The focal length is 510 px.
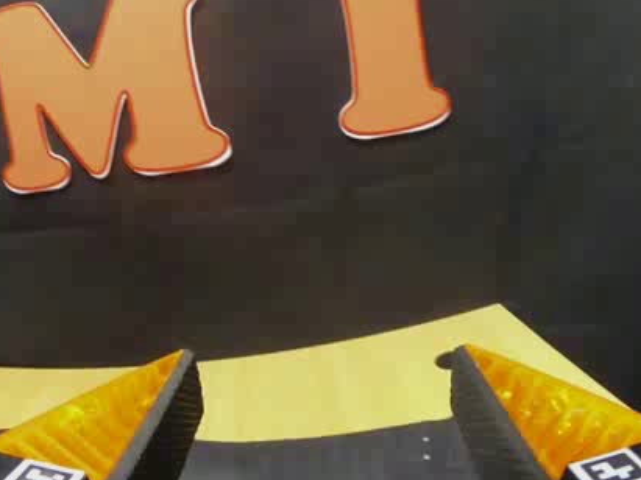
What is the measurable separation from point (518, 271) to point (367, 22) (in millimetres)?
557

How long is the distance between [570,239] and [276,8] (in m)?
0.67

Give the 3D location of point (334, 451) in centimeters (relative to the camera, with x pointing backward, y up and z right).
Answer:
(-57.7, -30.4, 1.8)

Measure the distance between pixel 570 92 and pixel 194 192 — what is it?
2.050 ft

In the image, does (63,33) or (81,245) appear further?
(81,245)

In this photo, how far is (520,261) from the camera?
848 mm

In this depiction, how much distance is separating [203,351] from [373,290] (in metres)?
0.32

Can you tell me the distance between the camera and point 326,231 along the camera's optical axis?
2.495 ft

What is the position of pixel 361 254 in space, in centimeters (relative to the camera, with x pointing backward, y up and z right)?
(-79.0, -2.8, 6.4)

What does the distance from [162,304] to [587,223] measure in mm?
750

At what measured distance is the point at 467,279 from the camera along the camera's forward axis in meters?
0.85

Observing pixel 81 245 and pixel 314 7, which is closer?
pixel 314 7

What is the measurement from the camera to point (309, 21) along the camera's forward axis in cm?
61.2

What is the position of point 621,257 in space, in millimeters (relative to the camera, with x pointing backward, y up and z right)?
(-798, -65, 545)

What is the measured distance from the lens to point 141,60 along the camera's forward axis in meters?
0.60

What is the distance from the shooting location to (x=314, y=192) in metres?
0.73

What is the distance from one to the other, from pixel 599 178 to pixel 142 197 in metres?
0.76

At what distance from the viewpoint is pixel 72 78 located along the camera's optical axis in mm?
597

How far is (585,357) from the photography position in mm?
889

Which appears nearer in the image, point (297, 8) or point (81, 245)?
point (297, 8)

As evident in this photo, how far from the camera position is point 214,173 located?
2.268 ft
